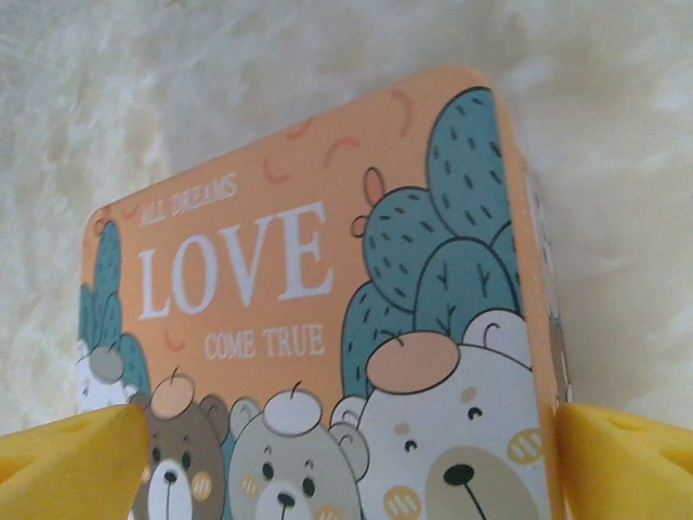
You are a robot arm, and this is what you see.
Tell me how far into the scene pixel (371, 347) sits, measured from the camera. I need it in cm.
9.8

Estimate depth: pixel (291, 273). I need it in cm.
11.3

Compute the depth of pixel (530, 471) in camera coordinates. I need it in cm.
8.0

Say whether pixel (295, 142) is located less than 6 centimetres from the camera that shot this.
no

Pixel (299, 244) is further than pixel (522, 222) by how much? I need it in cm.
2.6

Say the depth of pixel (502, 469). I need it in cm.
8.2

